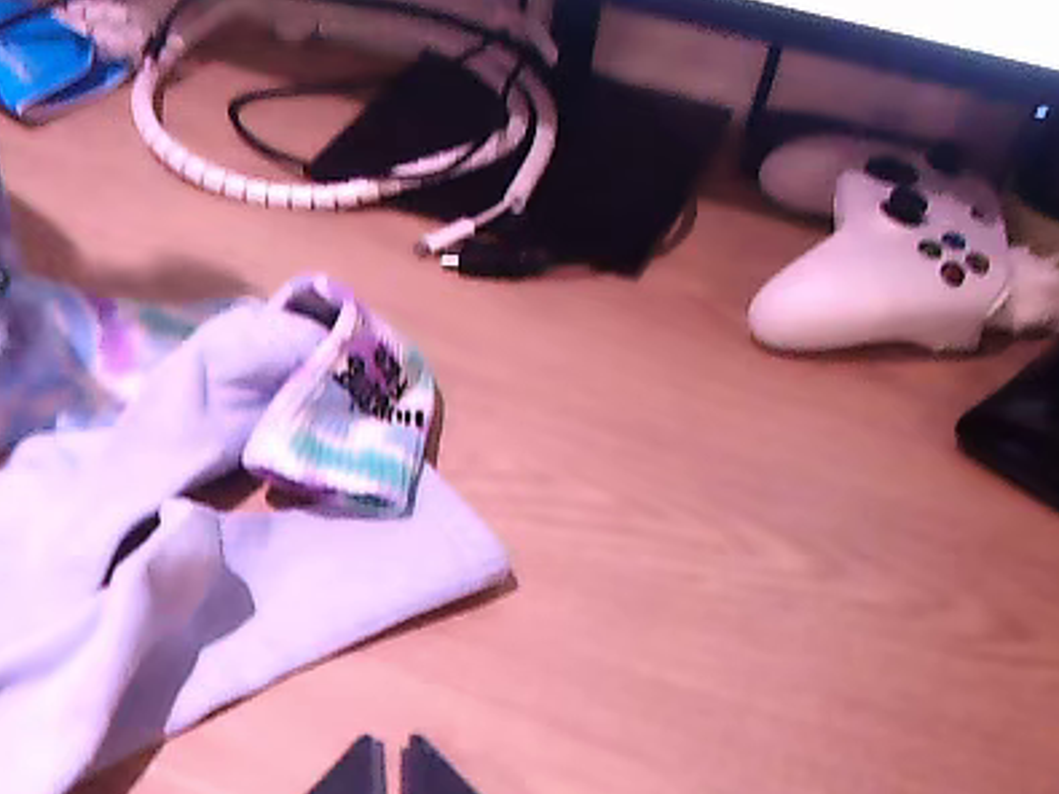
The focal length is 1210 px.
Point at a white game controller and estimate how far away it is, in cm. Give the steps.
Pixel: (910, 269)
Edge pixels: (794, 260), (1009, 260)
Size in pixels = 1009 − 794 = 215 px
True size ≈ 8.9 cm
Depth = focal length × true size / size in pixels = 1210 × 8.9 / 215 = 50.1 cm
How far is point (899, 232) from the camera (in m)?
0.522
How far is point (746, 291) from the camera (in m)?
0.570
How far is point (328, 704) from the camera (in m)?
0.396
